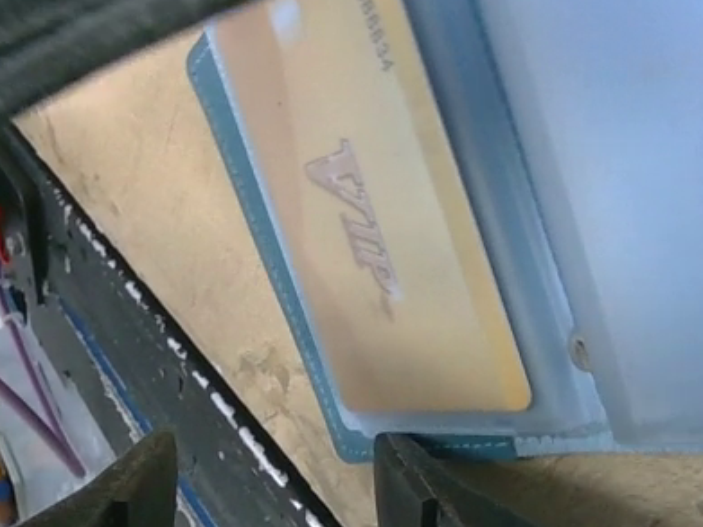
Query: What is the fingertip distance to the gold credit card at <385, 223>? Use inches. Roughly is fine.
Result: about 2 in
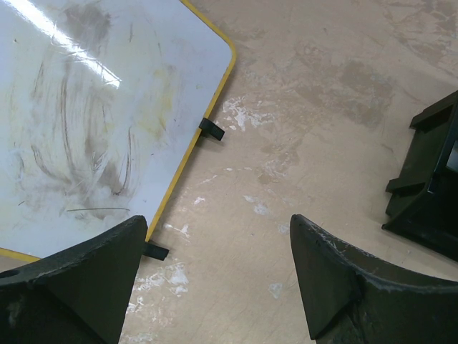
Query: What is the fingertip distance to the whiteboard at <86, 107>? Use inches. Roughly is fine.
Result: about 7 in
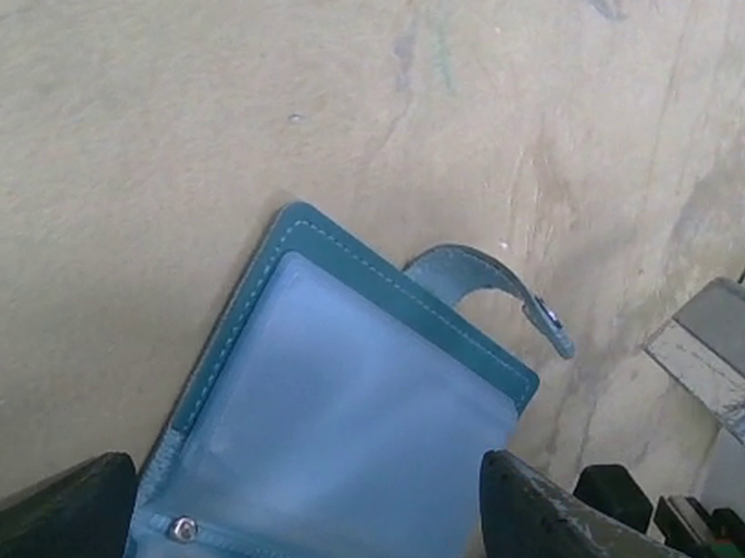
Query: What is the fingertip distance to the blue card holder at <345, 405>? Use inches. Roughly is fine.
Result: about 1 in
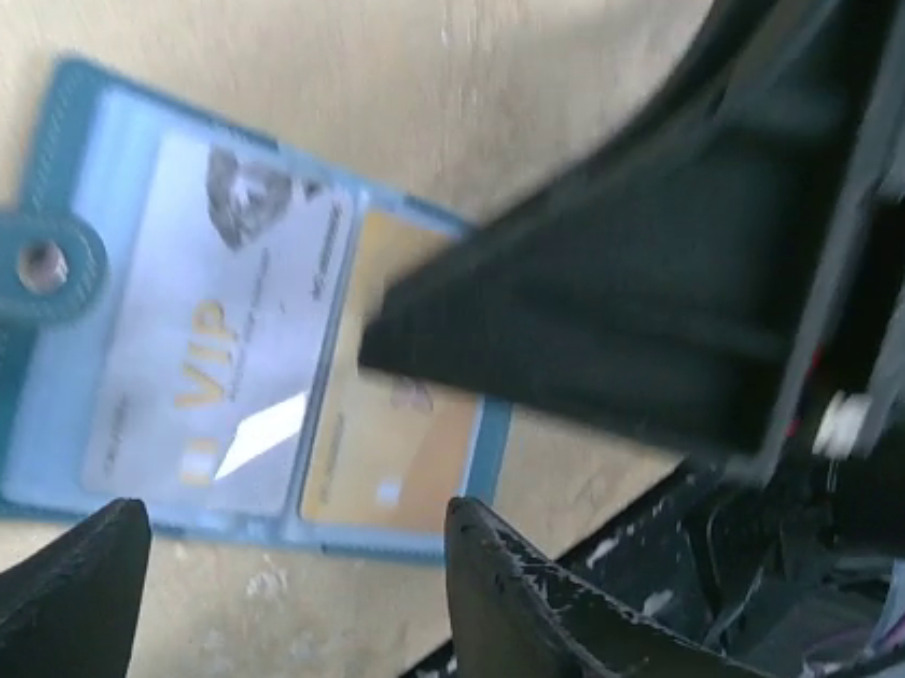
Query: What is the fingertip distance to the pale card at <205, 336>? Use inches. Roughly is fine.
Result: about 3 in
